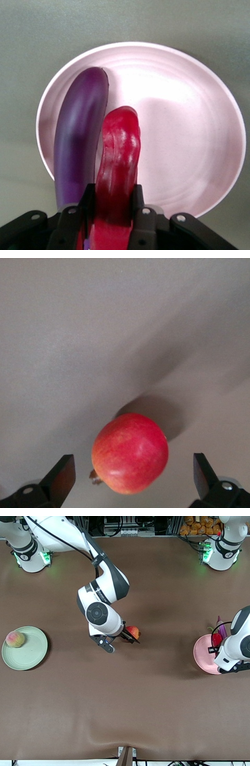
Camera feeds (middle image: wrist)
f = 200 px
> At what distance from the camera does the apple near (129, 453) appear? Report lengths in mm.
178 millimeters
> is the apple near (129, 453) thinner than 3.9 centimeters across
no
